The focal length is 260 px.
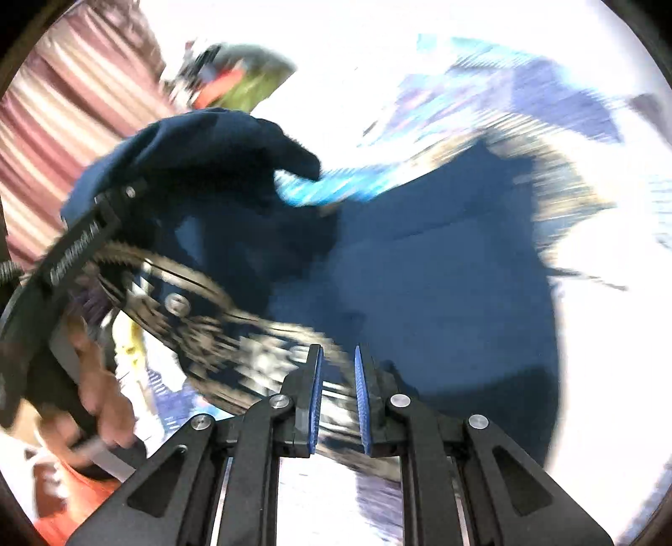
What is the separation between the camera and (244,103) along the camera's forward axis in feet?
3.770

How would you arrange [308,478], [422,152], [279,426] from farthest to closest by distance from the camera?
1. [422,152]
2. [308,478]
3. [279,426]

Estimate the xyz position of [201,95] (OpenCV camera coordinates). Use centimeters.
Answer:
(-76.8, -105.2, 100.5)

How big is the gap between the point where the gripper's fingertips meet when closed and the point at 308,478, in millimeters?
125

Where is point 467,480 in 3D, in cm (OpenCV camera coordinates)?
(3.6, 5.5, 4.9)

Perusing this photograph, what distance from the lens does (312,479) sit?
6.27 inches

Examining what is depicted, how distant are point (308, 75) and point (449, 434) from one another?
2.491ft

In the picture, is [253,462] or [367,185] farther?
[367,185]

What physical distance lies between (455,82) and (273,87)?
143.2 cm

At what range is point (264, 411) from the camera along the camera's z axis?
0.070 m

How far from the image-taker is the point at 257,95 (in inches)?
46.88

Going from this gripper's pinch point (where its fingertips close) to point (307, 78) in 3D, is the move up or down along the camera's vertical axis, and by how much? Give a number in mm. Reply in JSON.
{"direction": "up", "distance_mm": 573}

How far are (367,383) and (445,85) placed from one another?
49.1 cm

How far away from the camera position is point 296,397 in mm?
80

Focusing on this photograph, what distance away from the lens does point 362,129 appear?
37.1 centimetres

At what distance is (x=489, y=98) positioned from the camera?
0.239 metres

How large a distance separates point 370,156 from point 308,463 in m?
0.324

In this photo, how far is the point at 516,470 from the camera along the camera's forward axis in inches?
1.64

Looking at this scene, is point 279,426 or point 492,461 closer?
point 492,461

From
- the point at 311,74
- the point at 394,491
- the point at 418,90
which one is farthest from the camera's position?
the point at 311,74

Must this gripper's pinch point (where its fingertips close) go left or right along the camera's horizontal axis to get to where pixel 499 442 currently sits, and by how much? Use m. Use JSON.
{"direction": "right", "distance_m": 0.043}

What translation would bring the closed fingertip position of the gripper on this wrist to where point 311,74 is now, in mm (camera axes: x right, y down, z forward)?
(-74, -585, 382)

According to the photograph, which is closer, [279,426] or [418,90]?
[279,426]

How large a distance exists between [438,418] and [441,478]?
0.082ft

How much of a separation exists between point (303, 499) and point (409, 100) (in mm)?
536

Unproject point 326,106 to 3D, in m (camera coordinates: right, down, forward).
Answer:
(-0.025, -0.353, 0.426)

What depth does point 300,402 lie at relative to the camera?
7.8cm
